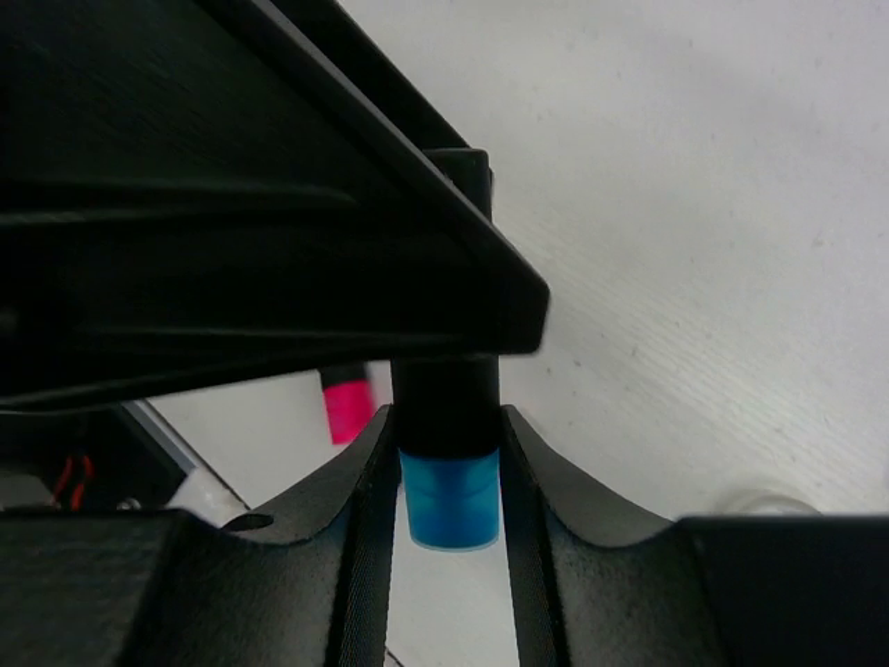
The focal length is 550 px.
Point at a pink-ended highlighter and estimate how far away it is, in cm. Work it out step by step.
Position in the image: (347, 389)
Edge pixels: (325, 407), (373, 399)
Apparent size = √((373 - 325)² + (407 - 399)²) = 49 px
Physical size ≈ 2.7 cm
Depth = focal length × physical size / apparent size = 550 × 2.7 / 49 = 30.3 cm
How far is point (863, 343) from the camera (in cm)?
26.2
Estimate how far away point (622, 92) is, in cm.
30.7
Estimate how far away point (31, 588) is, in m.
0.03
